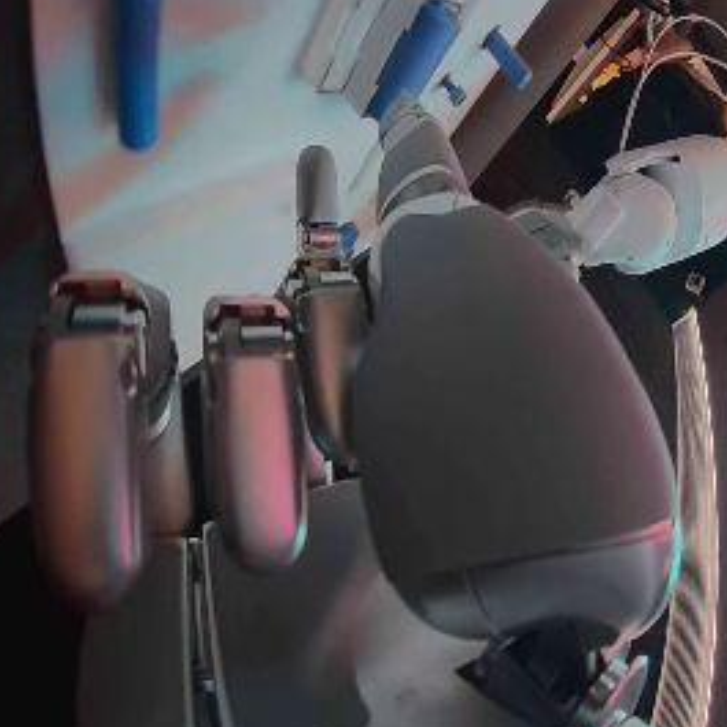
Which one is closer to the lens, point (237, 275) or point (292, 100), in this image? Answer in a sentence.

It looks like point (292, 100) is nearer.

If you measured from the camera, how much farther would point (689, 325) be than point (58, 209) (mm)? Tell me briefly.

Roughly 2255mm.

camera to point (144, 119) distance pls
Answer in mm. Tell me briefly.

About 90mm from the camera.

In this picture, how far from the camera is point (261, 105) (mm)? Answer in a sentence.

The depth is 145mm.

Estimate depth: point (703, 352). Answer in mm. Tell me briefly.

Roughly 2097mm from the viewpoint.

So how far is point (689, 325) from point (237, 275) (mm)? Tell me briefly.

Around 3518mm, point to point.

